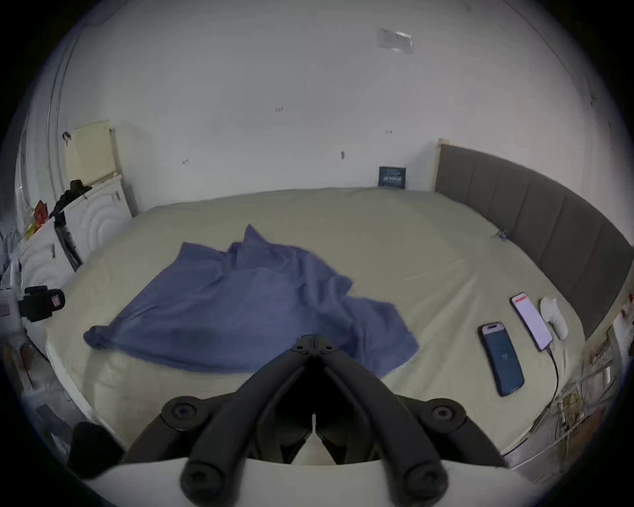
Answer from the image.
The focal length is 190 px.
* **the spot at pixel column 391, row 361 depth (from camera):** 22.8 centimeters
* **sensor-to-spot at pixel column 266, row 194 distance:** 94.8 centimeters
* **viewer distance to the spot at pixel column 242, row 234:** 56.9 centimeters
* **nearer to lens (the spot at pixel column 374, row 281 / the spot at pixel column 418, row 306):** the spot at pixel column 418, row 306
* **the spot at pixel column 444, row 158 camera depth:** 81.1 centimeters
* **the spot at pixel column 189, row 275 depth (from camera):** 37.9 centimeters
